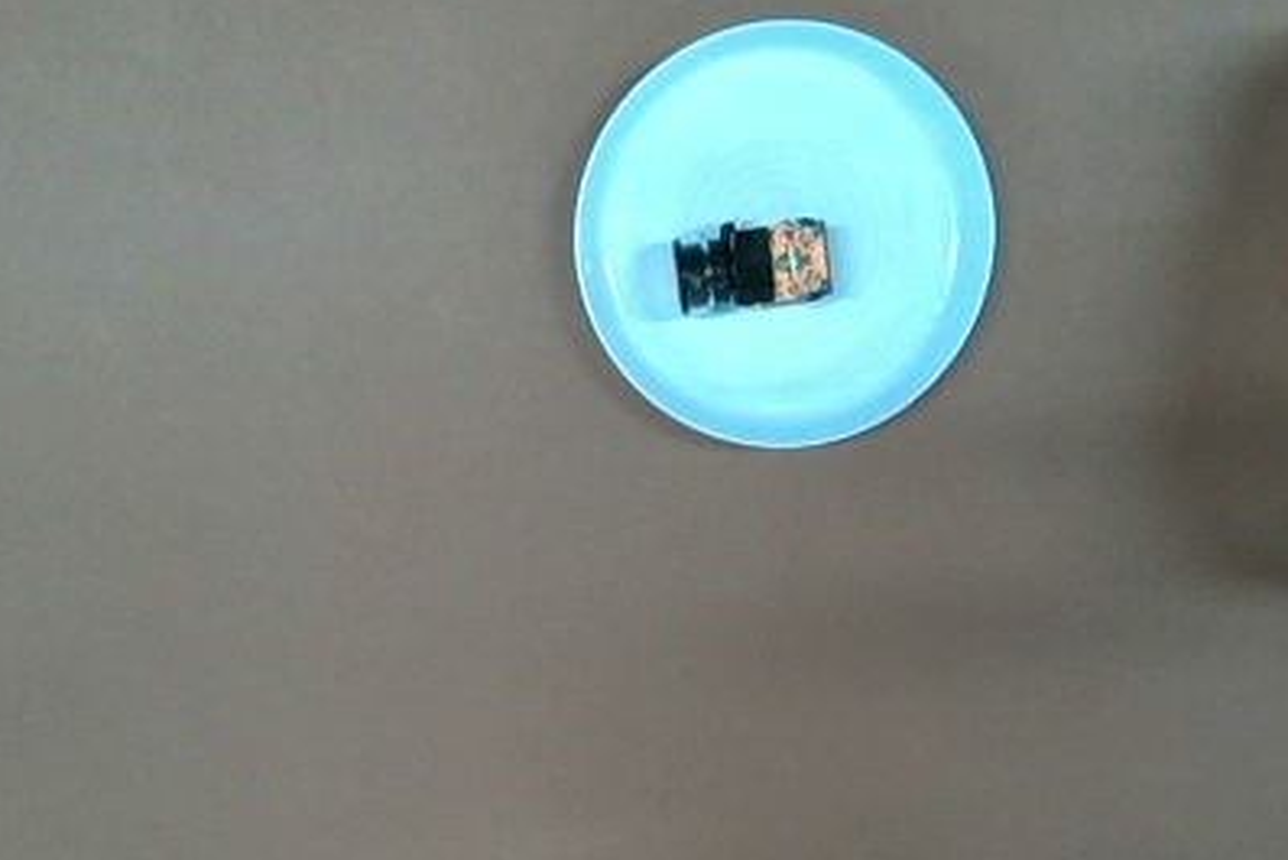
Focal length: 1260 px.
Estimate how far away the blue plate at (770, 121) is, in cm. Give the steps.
Real span: about 18.6 cm
Edges: (785, 21), (785, 446)
Span in pixels = 446 - 21 = 425 px
Distance = focal length * real span / span in pixels = 1260 * 18.6 / 425 = 55.1 cm
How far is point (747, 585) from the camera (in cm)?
60.4
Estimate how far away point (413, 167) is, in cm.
57.0
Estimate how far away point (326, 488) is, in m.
0.60
